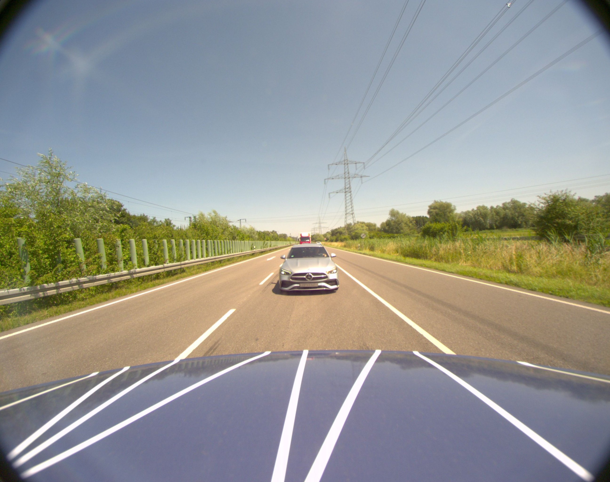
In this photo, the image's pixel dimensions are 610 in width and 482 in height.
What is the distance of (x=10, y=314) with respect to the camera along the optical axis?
16.8 feet

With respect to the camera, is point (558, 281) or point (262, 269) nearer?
point (558, 281)

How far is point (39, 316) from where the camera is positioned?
536 centimetres

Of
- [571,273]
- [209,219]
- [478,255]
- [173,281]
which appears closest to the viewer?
[571,273]

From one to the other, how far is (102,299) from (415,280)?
10.8 metres

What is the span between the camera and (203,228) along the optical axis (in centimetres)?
1950

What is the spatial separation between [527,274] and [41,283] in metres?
15.4

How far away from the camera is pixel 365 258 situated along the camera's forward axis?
62.7 ft

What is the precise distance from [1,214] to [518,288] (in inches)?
639

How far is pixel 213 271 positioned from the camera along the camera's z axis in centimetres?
1339

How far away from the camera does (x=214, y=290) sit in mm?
7804

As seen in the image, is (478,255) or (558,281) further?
(478,255)

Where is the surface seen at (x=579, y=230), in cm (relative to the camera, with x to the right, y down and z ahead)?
(1674, -79, 1310)

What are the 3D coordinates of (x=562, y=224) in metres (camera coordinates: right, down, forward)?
(16.29, -1.18, 13.61)

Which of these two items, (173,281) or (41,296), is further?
(173,281)

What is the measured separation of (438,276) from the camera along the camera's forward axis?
9.12 meters

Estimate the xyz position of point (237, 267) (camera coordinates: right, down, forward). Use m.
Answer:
(-4.98, 1.71, 15.48)

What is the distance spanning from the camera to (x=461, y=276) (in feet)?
28.1

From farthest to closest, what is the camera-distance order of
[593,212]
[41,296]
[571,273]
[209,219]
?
[209,219] > [593,212] > [571,273] > [41,296]

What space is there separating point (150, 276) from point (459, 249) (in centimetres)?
1552

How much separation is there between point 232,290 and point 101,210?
28.4ft

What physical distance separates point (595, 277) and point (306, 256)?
9.46 m

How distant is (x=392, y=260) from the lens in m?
15.6
